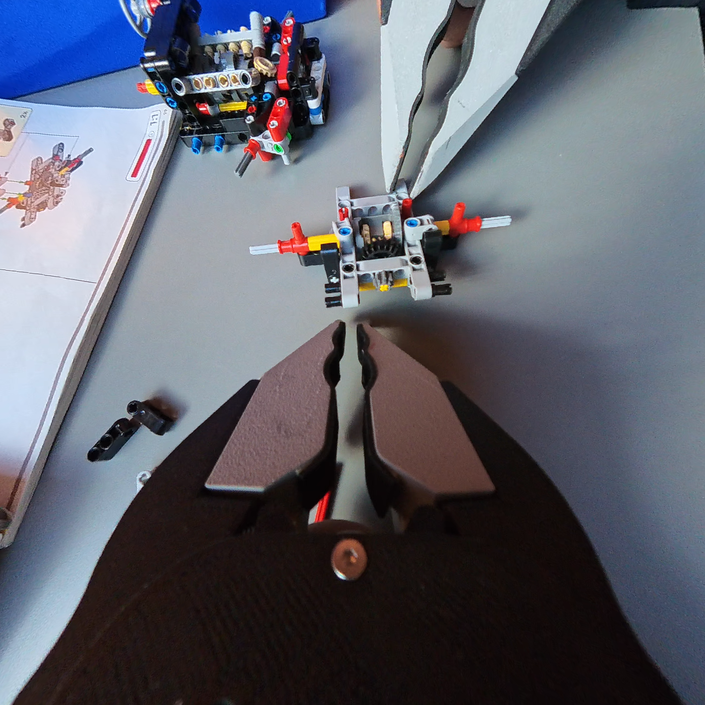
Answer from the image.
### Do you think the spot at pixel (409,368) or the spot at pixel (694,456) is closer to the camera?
Looks like the spot at pixel (409,368).

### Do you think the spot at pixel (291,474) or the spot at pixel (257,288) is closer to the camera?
Looks like the spot at pixel (291,474).

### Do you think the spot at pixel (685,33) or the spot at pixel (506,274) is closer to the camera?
Looks like the spot at pixel (506,274).

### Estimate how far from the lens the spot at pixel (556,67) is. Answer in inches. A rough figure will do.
Around 7 in.

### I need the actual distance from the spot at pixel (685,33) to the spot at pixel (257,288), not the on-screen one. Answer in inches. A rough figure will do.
The distance is about 12 in.

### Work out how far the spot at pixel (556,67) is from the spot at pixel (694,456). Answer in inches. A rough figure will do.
Estimated: 9 in.

